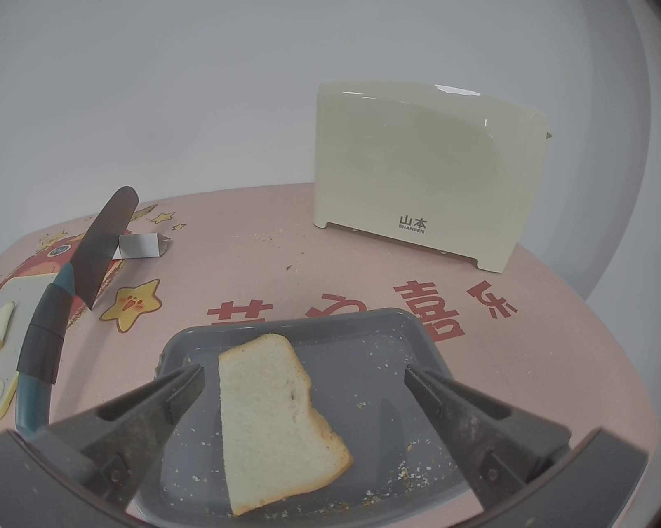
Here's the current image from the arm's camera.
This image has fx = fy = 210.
What's the z-distance of the point at (359, 459) from the camera? (Unit: cm) Just the number.
11.9
What's the z-distance of the point at (237, 77) from the camera? (Unit: cm) Just the number.
30.0
What's the z-distance of the point at (185, 153) from the camera? (Unit: cm) Just the number.
33.7
What's the z-distance of the point at (171, 163) from the camera? (Unit: cm) Just the number.
33.6
